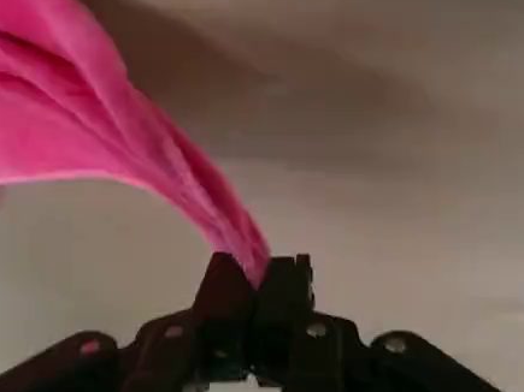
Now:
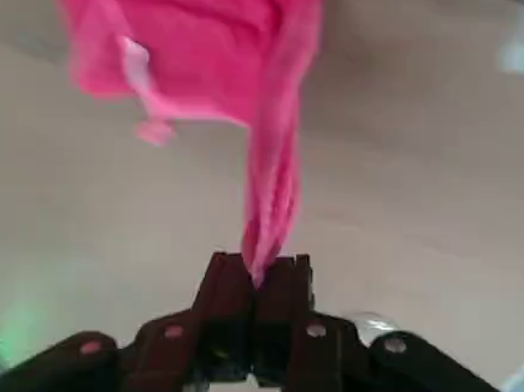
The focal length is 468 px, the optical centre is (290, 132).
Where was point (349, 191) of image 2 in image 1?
out of view
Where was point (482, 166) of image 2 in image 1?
out of view
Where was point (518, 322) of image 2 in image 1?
out of view
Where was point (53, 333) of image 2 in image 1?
out of view
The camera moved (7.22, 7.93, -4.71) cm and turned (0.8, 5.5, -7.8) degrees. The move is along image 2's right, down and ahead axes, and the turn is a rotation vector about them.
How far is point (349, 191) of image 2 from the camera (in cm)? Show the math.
Same point in image 1: out of view, so can't triangulate
Estimated depth ~ 38.6 cm
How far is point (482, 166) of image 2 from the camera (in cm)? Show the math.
Same point in image 1: out of view, so can't triangulate
Estimated depth ~ 36.3 cm
